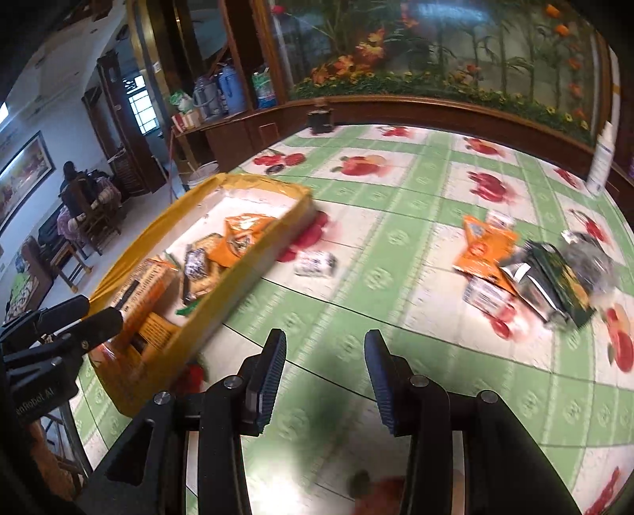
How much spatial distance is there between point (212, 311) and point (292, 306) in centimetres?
6.8

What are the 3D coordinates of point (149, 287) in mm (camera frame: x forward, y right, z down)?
(197, -171, 14)

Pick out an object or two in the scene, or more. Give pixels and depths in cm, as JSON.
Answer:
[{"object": "tray", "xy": [254, 257], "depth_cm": 20.9}, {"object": "small white snack", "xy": [315, 263], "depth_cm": 21.4}]

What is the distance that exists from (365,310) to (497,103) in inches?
47.84

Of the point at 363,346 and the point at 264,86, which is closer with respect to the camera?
the point at 363,346

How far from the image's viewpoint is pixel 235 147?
4.487ft

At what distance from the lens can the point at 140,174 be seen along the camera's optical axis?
2626 mm

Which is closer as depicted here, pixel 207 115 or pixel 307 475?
pixel 307 475

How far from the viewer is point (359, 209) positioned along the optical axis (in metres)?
0.280

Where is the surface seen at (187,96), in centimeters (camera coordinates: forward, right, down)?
(130.0, -105.3, -136.6)

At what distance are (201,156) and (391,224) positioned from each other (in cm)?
210.3

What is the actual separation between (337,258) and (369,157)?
24.2 cm

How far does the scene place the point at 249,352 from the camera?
7.09 inches

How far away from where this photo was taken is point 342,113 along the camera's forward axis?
1.076 meters

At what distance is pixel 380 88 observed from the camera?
0.930m

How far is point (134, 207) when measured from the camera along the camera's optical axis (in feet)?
8.801

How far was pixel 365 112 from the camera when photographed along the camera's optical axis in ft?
3.344

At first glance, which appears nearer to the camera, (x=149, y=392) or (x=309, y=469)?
(x=309, y=469)
